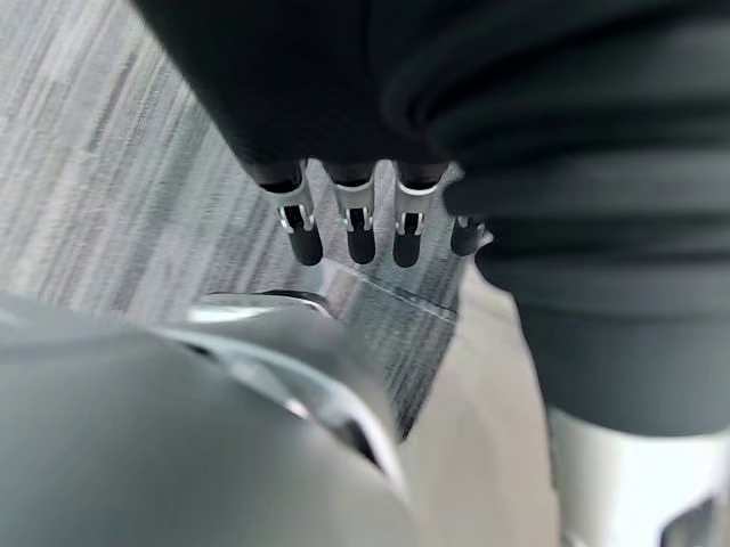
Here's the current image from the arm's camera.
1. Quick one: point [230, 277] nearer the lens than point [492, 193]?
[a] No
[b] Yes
a
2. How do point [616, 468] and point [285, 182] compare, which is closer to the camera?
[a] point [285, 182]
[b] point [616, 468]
b
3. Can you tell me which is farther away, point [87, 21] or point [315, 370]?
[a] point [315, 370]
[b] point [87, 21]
b
